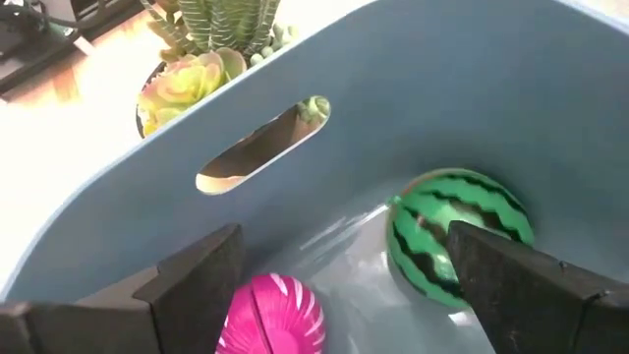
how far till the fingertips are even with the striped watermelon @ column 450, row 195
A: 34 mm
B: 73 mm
A: 34 mm
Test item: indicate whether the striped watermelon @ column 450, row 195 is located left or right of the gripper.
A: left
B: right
B: right
